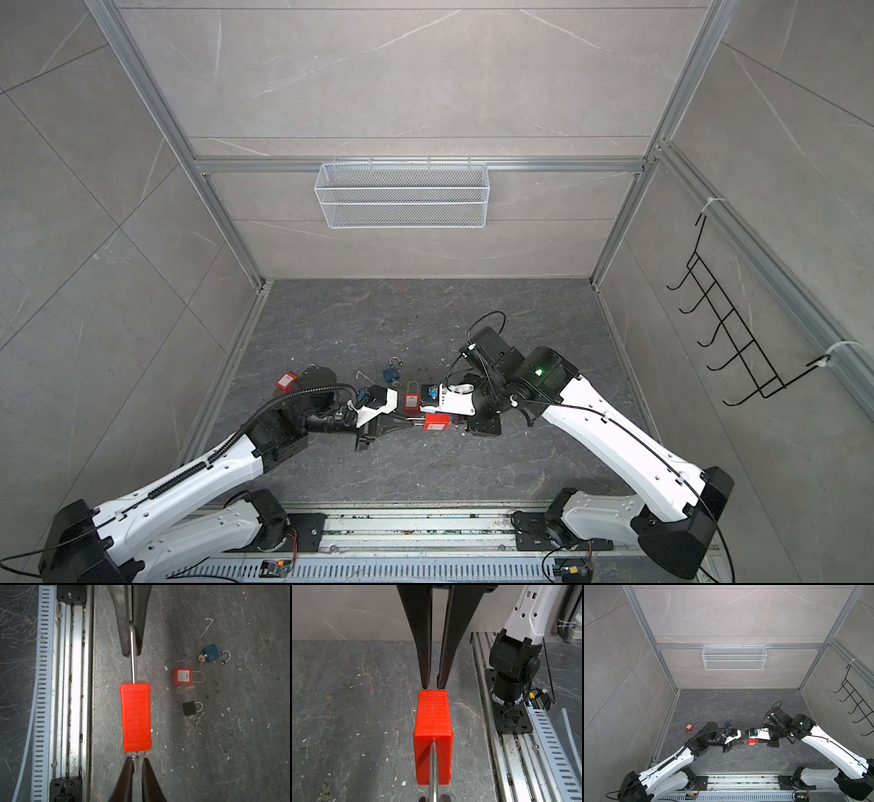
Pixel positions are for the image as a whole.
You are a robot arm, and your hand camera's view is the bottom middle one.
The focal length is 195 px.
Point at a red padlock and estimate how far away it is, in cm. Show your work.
Position in the image: (433, 728)
Opposite edges: (413, 737), (453, 737)
Size in the image = 453 - 413 = 40 px
True size ≈ 2.0 cm
Depth = focal length · true size / size in the image = 195 · 2.0 / 40 = 9.8 cm
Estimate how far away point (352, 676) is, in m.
0.535
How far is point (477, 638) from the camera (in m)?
0.669
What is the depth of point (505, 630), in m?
0.354
